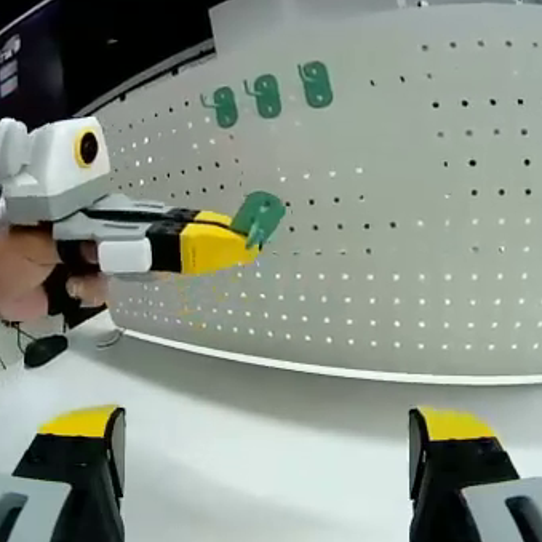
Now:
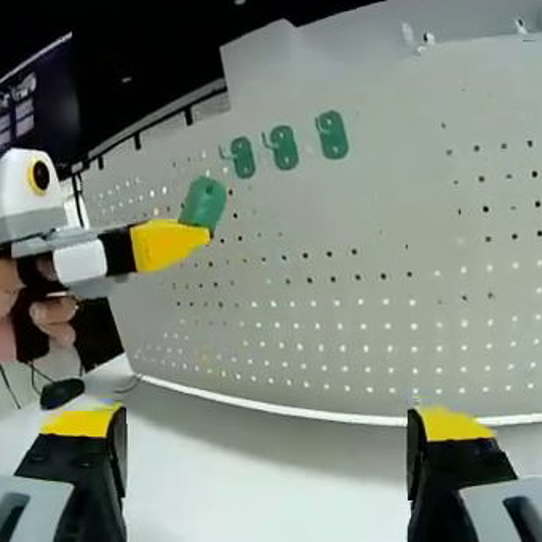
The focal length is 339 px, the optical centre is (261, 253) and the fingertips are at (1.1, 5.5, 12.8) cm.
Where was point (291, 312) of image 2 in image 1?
[272, 262]
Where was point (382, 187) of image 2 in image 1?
[367, 137]
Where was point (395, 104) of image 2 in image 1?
[382, 56]
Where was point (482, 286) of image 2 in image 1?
[466, 240]
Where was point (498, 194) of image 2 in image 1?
[485, 149]
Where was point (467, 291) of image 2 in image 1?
[451, 244]
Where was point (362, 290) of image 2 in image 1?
[344, 239]
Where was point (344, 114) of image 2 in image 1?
[329, 64]
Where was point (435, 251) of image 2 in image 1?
[420, 203]
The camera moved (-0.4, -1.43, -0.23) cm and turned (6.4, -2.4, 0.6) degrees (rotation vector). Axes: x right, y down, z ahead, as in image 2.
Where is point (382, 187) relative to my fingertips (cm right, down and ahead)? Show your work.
Same point in image 1: (367, 137)
Lens distortion: too large to triangulate
Estimated depth ≈ 28.9 cm
Right of the camera ≈ 11.0 cm
Down from the camera ≈ -5.9 cm
From the fingertips = (right, down, depth) - fingertips = (11.0, -5.9, 28.9) - (1.1, 5.5, 12.8) = (9.9, -11.4, 16.1) cm
Is that point where the fingertips would close? no
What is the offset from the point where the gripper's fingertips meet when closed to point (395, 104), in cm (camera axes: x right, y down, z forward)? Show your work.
Same point in image 1: (382, 56)
Lens distortion: too large to triangulate
Estimated depth ≈ 26.3 cm
Right of the camera ≈ 11.9 cm
Down from the camera ≈ -13.2 cm
From the fingertips = (right, down, depth) - fingertips = (11.9, -13.2, 26.3) - (1.1, 5.5, 12.8) = (10.8, -18.7, 13.5) cm
Is that point where the fingertips would close? no
